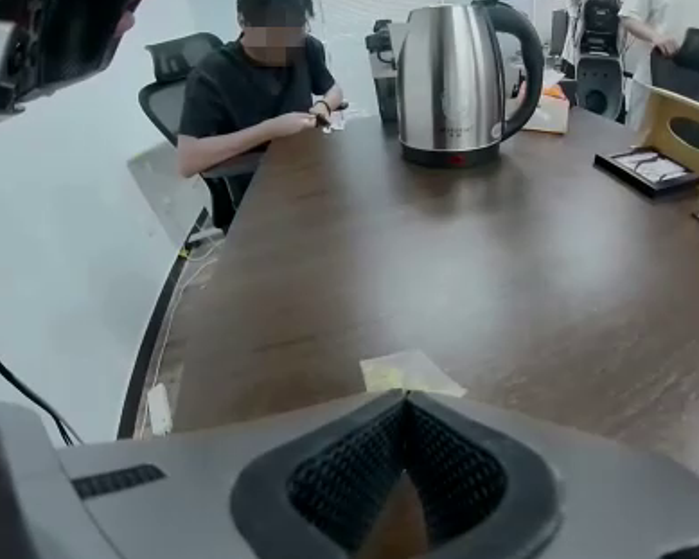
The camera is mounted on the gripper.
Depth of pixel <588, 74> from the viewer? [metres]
0.962 m
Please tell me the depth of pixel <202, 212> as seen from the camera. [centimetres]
219.6 cm
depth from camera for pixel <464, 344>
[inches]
6.4 in
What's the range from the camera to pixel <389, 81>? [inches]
18.8 in
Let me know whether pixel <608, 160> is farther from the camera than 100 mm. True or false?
true
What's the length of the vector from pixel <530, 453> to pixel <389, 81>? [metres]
0.622 m
